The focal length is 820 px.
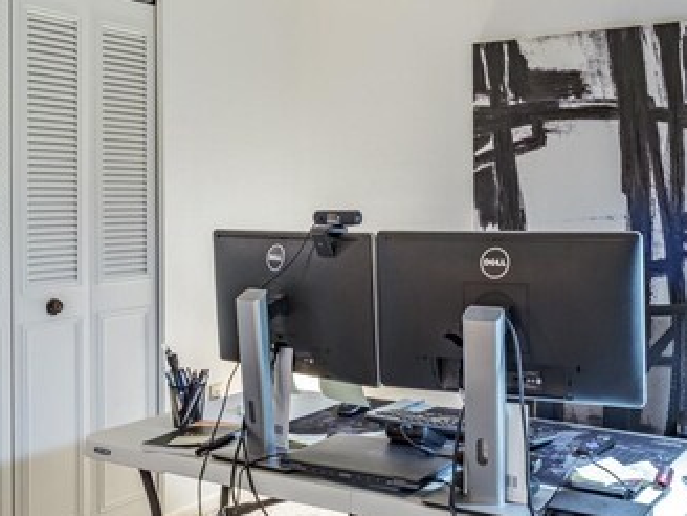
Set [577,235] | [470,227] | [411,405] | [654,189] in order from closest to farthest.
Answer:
[577,235] → [411,405] → [654,189] → [470,227]

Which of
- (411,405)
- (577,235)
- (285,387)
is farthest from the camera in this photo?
(411,405)

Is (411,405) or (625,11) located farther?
(625,11)

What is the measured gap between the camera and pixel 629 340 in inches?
60.7

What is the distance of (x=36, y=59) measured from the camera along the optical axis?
305cm

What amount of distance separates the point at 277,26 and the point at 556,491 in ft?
9.56

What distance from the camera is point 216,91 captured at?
3657mm

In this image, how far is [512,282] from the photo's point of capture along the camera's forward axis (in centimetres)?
162

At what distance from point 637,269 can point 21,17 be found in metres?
2.39

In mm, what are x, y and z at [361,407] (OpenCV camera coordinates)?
(57, 422, 2355)

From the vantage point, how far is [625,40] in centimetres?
304

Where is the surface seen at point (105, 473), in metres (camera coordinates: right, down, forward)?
(-0.89, 0.82, 3.35)

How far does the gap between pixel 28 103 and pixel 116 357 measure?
3.30ft

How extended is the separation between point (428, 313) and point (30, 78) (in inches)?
77.4

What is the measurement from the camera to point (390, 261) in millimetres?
1764

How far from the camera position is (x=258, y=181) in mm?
3873

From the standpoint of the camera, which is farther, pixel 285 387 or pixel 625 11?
pixel 625 11

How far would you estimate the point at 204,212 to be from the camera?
3618 millimetres

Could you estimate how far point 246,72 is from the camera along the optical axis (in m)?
3.80

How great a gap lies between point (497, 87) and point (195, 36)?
1.30 m

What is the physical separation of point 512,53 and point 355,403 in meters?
1.72

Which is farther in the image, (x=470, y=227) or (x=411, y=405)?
(x=470, y=227)

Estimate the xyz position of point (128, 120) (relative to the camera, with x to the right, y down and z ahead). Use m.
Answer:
(-0.83, -0.54, 3.34)
